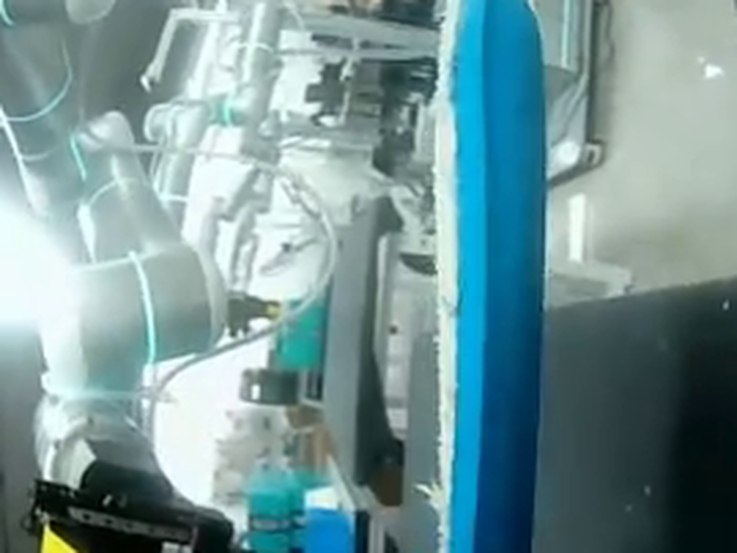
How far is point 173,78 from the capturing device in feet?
6.38

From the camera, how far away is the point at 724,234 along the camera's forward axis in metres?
1.12

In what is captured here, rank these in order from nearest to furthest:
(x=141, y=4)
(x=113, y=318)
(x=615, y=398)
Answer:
1. (x=615, y=398)
2. (x=113, y=318)
3. (x=141, y=4)

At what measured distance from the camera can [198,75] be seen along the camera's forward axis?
77.12 inches

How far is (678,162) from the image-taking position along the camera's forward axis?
52.42 inches

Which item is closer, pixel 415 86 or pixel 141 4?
pixel 415 86

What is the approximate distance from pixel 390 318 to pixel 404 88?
272.0cm

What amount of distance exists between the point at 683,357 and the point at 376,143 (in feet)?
12.65

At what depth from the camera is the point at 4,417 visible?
3434mm

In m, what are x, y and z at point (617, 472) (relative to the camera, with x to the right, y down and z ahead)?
(0.130, 0.103, 0.272)

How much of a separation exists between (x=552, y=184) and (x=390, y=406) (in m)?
1.14

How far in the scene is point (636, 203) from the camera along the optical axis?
59.27 inches

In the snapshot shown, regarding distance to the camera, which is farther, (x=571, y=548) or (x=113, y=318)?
(x=113, y=318)

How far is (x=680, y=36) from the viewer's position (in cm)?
136.5

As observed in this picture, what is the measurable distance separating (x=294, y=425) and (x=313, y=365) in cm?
262.3

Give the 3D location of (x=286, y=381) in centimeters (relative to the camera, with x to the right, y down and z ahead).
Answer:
(-78.3, 96.0, 533.3)

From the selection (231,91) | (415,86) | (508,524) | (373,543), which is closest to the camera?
(508,524)

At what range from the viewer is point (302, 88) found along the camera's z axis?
373.9 cm

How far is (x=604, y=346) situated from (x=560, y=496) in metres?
0.10

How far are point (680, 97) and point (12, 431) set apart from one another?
14.191 ft

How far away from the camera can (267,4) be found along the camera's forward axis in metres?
1.73

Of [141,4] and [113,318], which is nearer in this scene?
[113,318]

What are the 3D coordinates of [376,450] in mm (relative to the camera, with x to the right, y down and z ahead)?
(13, 401, 1305)
